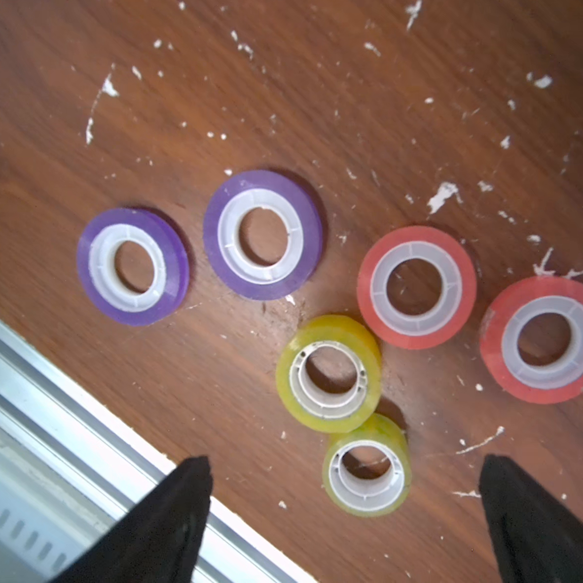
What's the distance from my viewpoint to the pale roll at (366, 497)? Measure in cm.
Approximately 16.5 cm.
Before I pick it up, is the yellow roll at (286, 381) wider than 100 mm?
No.
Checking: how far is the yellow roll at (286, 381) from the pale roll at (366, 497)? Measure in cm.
Approximately 6.9 cm.
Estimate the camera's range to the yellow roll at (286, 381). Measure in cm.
Approximately 15.5 cm.
